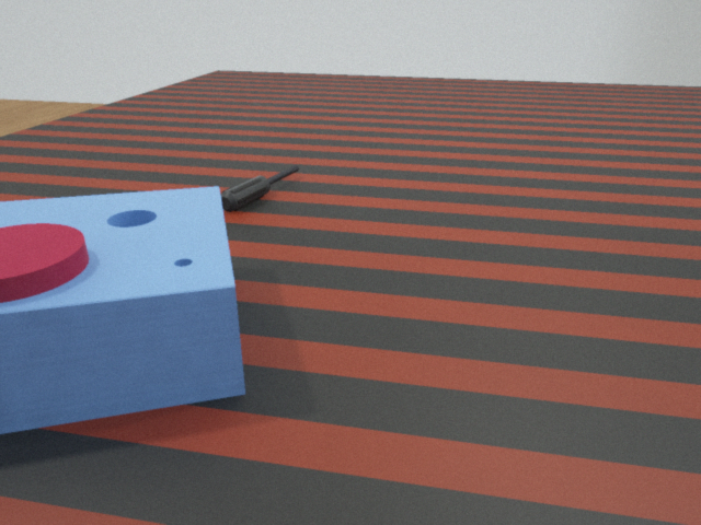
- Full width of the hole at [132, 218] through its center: 0.023 m
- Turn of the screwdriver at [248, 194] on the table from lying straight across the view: 64°
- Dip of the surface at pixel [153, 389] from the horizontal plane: 90°
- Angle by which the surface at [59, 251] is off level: 0°
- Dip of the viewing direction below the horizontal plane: 26°
